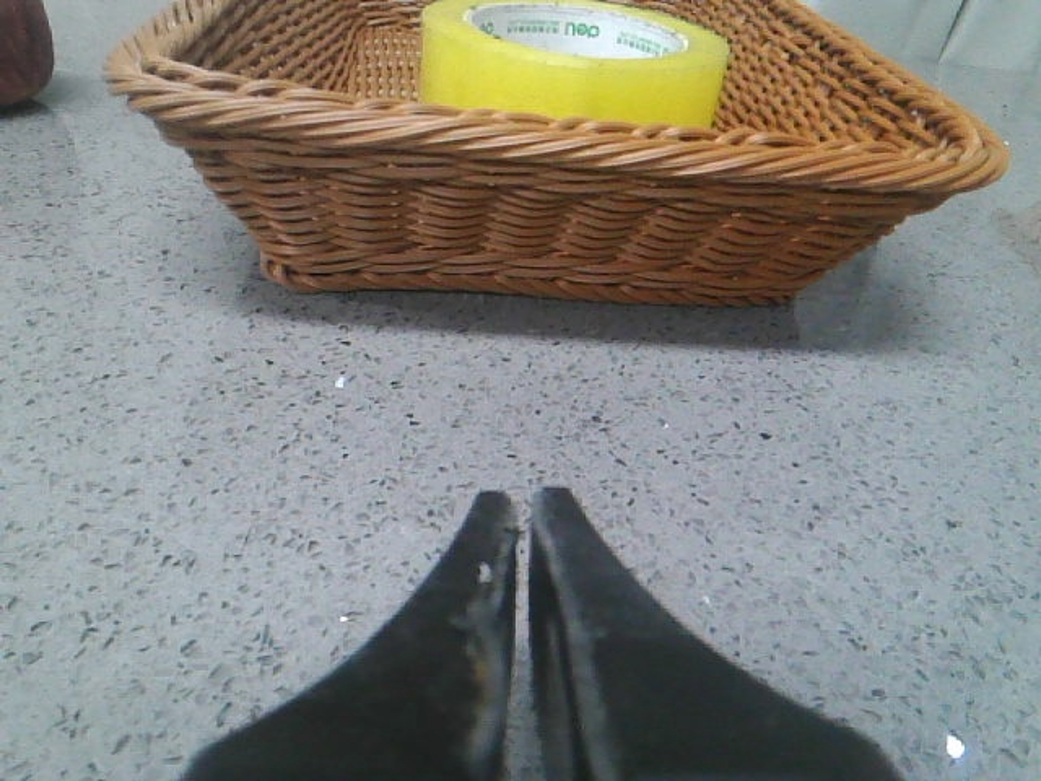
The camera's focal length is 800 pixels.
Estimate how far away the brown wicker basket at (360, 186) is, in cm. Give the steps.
Physical size ≈ 21.4 cm
Opposite edges: (189, 152), (1006, 152)
Size in the image = 1006 - 189 = 817 px
Depth = focal length × physical size / size in the image = 800 × 21.4 / 817 = 21.0 cm
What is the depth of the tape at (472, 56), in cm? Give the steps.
Physical size ≈ 10.2 cm
Opposite edges: (423, 47), (724, 69)
Size in the image = √((724 - 423)² + (69 - 47)²) = 302 px
Depth = focal length × physical size / size in the image = 800 × 10.2 / 302 = 27.0 cm
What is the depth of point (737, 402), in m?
0.224
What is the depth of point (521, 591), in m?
0.091
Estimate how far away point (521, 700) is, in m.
0.094
